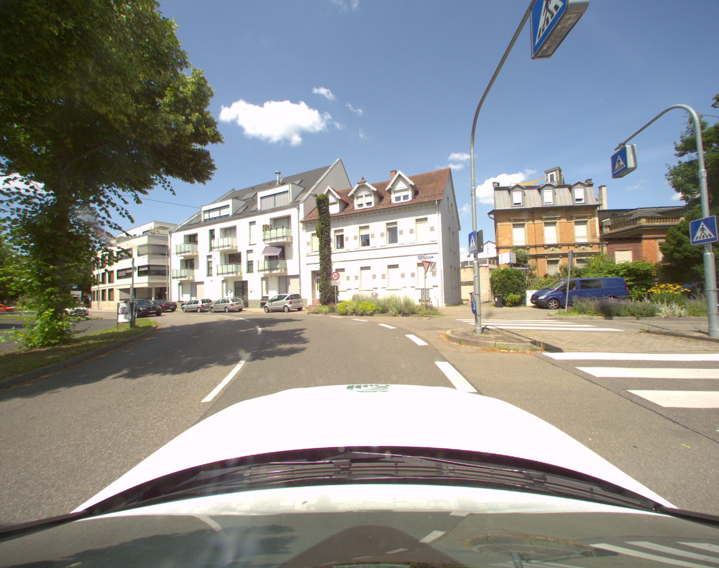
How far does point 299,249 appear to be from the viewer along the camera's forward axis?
87.6 ft

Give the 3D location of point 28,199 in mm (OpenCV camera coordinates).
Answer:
(-9072, -2211, 7270)

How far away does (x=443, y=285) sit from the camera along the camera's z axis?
21198 millimetres

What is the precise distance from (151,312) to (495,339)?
91.5 feet

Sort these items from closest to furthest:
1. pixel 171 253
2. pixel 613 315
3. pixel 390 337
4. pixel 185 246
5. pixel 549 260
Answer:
pixel 390 337 → pixel 613 315 → pixel 549 260 → pixel 185 246 → pixel 171 253

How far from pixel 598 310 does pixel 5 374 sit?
1824cm

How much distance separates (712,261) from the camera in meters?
18.7

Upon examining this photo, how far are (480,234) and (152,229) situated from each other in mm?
48060

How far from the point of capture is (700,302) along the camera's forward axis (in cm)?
1095

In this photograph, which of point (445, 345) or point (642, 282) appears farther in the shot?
point (642, 282)

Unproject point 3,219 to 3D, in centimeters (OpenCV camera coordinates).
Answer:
(-1032, -178, 768)

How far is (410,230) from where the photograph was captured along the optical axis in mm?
22249

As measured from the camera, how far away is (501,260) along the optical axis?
67.8 feet

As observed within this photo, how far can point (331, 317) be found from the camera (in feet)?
51.4

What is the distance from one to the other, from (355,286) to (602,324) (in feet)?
57.3

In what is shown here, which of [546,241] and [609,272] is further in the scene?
[546,241]

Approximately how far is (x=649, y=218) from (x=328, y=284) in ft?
88.9

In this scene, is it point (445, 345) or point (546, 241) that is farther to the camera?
point (546, 241)

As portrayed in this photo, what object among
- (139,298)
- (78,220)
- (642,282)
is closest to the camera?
(78,220)

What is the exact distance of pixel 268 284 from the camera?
28457mm

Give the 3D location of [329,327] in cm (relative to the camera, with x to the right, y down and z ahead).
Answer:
(-135, 174, 1036)

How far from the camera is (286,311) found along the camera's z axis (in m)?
22.5

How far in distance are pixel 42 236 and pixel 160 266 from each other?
125 ft
